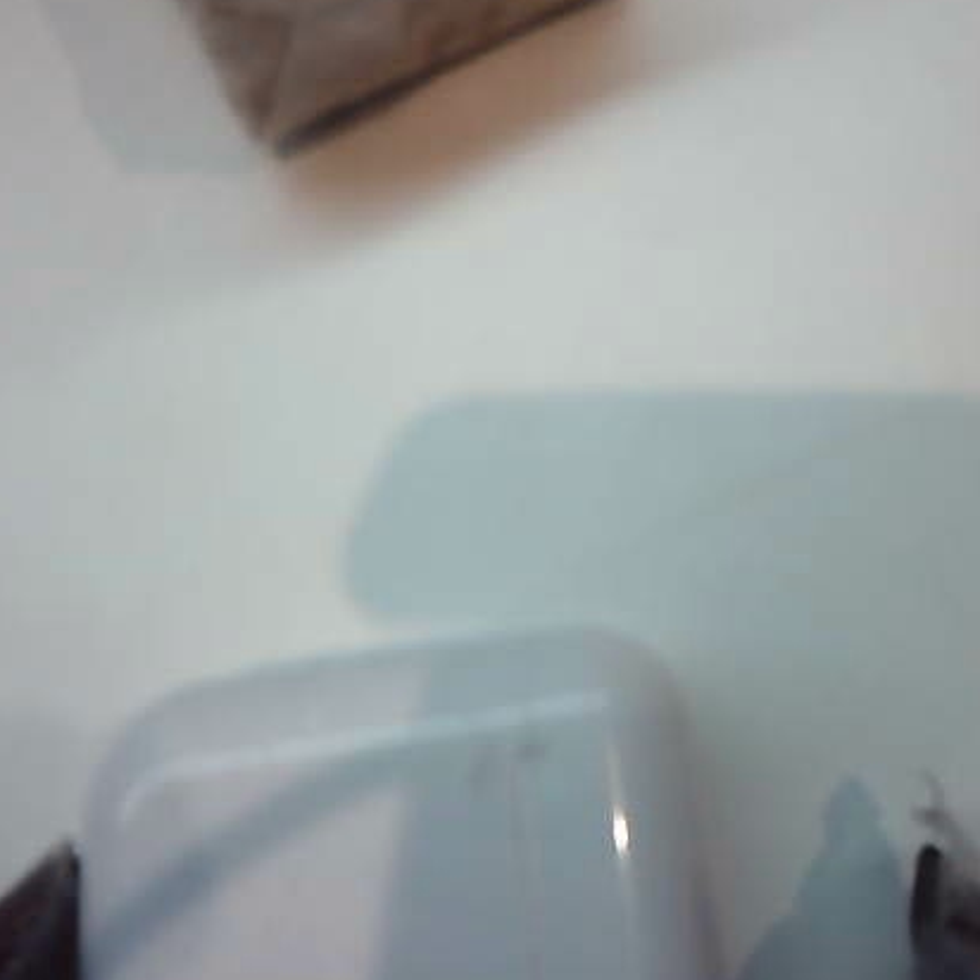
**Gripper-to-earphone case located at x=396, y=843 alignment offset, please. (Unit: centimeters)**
left: 0.8 centimetres, up: 0.8 centimetres

